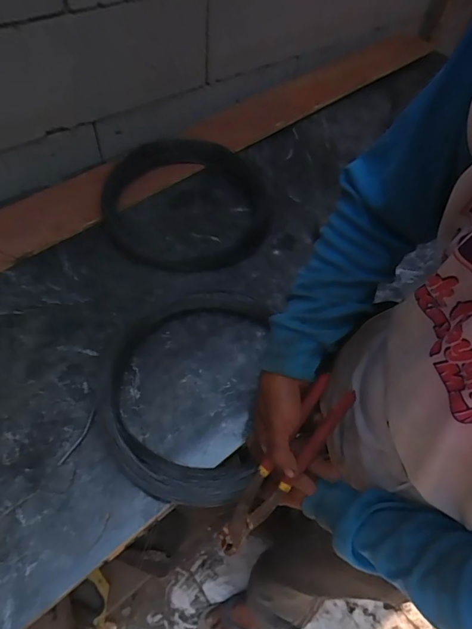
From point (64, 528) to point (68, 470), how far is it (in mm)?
62

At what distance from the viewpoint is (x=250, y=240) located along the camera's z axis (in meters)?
0.718

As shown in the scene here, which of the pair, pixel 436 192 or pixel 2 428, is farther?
pixel 2 428

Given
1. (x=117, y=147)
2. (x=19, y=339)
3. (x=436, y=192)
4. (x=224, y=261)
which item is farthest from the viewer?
(x=117, y=147)

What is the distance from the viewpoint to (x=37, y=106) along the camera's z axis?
0.769 meters

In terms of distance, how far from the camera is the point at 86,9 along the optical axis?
634mm

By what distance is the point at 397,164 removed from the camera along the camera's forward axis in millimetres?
376

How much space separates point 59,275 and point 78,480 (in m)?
0.320

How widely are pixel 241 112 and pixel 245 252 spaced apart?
0.387 meters

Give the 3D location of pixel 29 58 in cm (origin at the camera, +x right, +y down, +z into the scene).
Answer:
(-33.7, -41.9, 66.1)

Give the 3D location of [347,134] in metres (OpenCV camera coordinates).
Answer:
(0.254, -0.411, 0.925)

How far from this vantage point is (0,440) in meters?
0.508

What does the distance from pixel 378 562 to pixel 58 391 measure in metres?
0.433

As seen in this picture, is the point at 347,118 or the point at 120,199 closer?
the point at 120,199

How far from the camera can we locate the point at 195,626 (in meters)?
1.027

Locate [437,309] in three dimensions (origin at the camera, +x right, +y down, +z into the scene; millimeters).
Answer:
(156, -4, 314)

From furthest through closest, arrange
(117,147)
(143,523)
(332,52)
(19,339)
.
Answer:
(332,52), (117,147), (19,339), (143,523)

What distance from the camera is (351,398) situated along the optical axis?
1.402ft

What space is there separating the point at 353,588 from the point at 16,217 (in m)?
0.769

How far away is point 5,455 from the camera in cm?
49.9

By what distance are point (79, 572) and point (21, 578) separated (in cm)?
6.0

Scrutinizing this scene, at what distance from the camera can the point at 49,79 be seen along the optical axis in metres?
0.762
